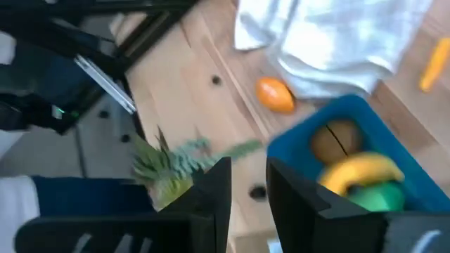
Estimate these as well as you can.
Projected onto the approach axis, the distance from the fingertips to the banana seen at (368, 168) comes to 13 centimetres.
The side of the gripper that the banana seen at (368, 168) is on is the right.
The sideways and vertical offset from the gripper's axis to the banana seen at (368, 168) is 15 centimetres to the right and 8 centimetres down.
